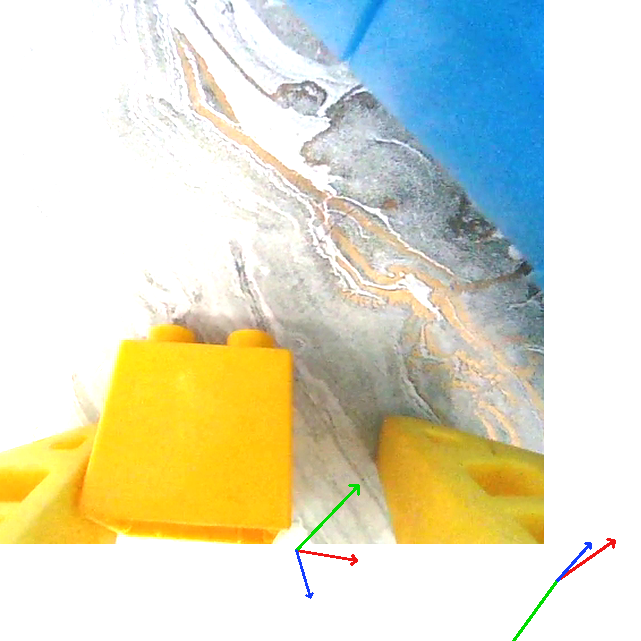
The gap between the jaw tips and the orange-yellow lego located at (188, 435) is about 2.6 cm.
